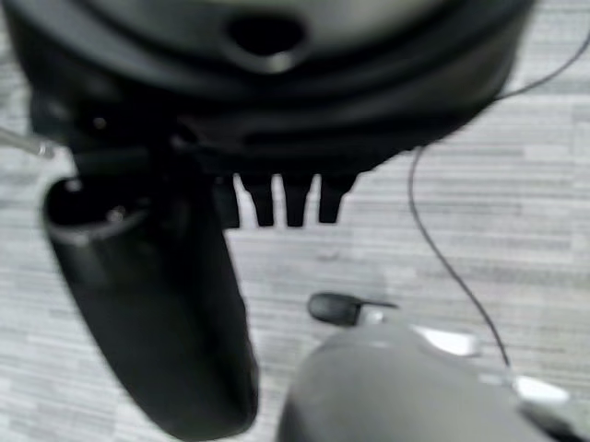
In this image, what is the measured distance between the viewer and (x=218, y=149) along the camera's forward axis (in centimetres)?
6.5

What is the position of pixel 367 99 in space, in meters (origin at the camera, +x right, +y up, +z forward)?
(0.015, 0.027, 0.058)

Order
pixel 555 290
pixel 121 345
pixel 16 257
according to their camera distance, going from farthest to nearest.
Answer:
pixel 16 257
pixel 555 290
pixel 121 345

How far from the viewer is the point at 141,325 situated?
0.211ft

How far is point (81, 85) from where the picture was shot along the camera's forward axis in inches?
1.87

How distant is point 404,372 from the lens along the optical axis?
0.110m

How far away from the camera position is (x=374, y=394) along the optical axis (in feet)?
0.318

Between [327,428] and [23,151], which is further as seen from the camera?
[23,151]

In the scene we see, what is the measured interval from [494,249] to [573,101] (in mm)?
368

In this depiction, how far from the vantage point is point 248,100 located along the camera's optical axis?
0.053m

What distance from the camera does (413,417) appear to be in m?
0.084

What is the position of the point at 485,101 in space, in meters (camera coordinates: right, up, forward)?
(0.045, 0.030, 0.065)

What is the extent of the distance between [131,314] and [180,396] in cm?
3.1

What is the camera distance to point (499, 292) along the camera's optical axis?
22.27 inches

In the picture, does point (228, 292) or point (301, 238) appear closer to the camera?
point (228, 292)

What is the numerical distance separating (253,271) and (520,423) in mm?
602

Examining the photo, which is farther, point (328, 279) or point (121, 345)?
point (328, 279)

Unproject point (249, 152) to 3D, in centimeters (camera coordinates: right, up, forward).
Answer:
(-1.1, 1.9, 6.7)

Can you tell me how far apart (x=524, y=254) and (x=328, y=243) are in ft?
1.299

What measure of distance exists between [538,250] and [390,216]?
0.295 m

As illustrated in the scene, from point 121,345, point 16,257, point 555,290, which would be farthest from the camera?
point 16,257

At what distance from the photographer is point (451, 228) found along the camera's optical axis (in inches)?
23.63

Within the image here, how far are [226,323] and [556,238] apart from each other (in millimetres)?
733
